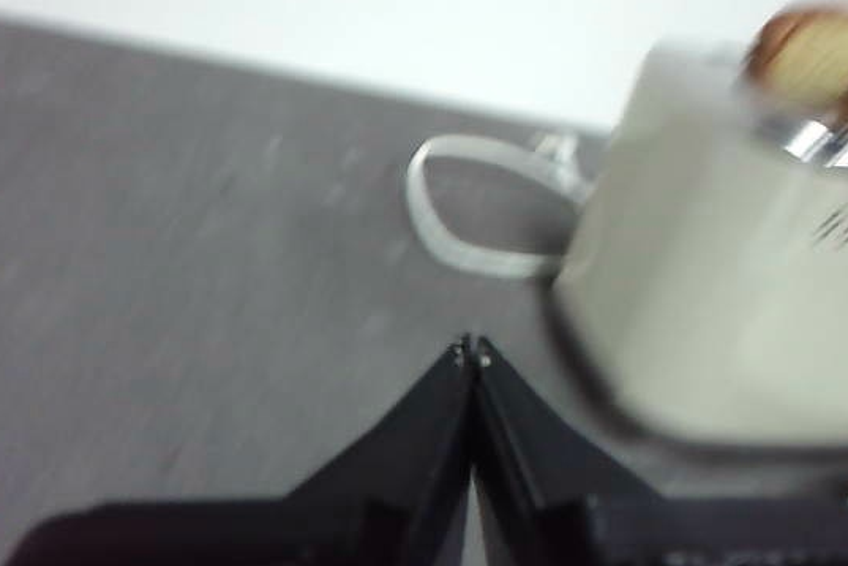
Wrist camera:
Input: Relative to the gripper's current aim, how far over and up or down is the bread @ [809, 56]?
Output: 18.8 cm right; 1.5 cm up.
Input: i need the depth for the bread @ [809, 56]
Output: Roughly 40.1 cm.
